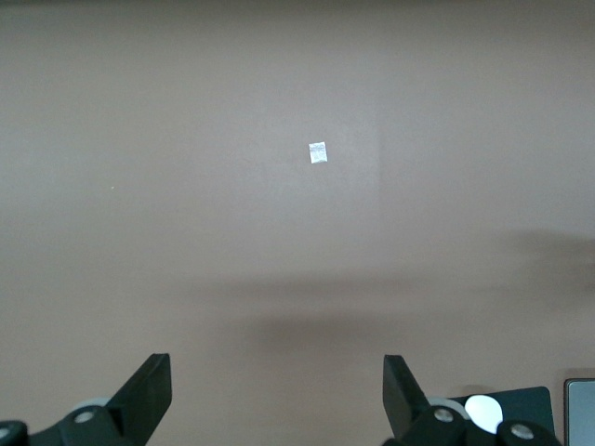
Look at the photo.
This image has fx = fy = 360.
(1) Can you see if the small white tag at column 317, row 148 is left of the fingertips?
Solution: no
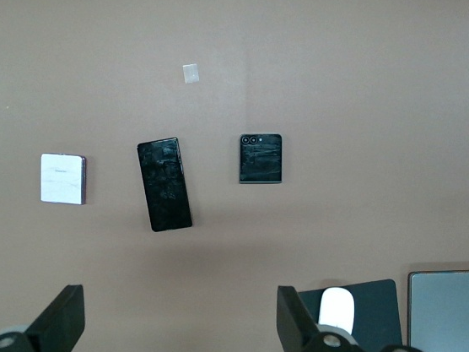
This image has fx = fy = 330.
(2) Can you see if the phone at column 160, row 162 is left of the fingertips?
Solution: yes
